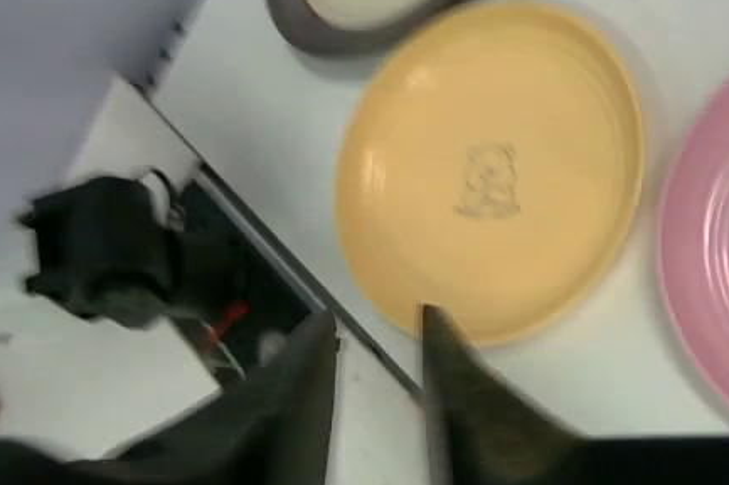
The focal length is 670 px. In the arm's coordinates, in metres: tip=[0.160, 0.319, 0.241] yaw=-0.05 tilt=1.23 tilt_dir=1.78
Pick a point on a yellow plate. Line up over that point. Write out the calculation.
Yellow plate: pixel (494, 155)
Where the gripper would land: (657, 373)
Offset right in the picture ≈ -0.079 m
Offset up in the picture ≈ 0.129 m
Picture right, in the arm's axes = (cos(yaw), sin(yaw)) = (cos(-0.05), sin(-0.05)) = (0.999, -0.050)
Picture up, in the arm's axes = (-sin(yaw), cos(yaw)) = (0.050, 0.999)
Move = offset right × picture right + offset up × picture up = -0.079 × (0.999, -0.050) + 0.129 × (0.050, 0.999) = (-0.072, 0.133) m
Goal = tip + move = (0.160, 0.319) + (-0.072, 0.133) = (0.088, 0.452) m
Distance to move = √((-0.072)² + 0.133²) = 0.151 m
Lined up already (within 0.02 m)? 0.151 ≥ 0.02, so no
